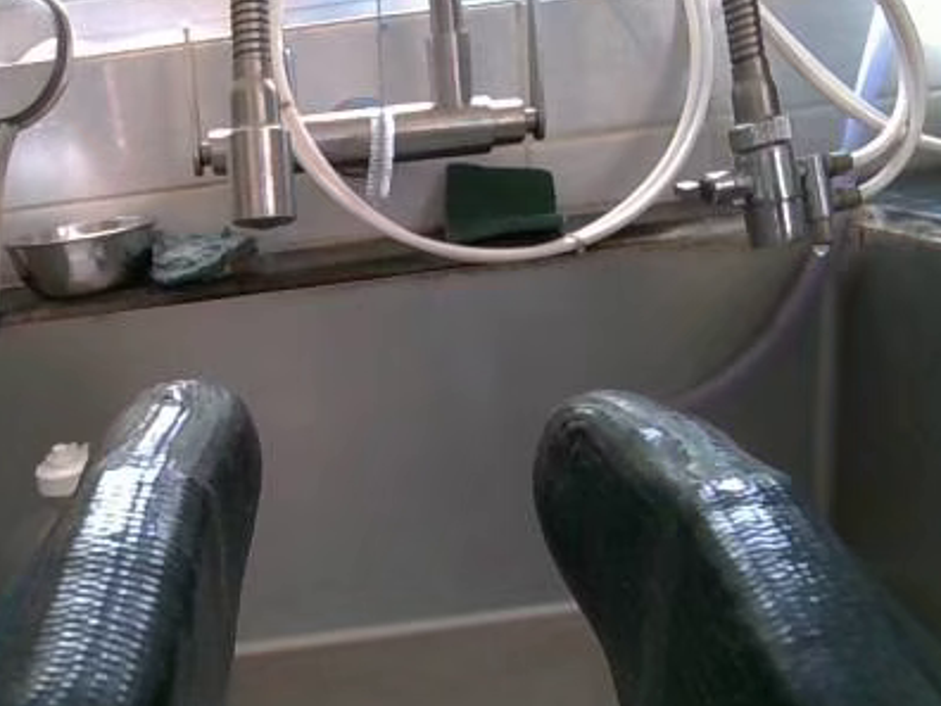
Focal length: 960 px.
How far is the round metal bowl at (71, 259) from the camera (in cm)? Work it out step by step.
Real span ~ 7.0 cm
Opposite edges: (19, 270), (150, 244)
Span in pixels = sqrt((150 - 19)**2 + (270 - 244)**2) = 134 px
Depth = focal length * real span / span in pixels = 960 * 7.0 / 134 = 50.1 cm
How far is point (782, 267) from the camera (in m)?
0.510
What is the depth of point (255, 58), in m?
0.334
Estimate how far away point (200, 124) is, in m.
0.544
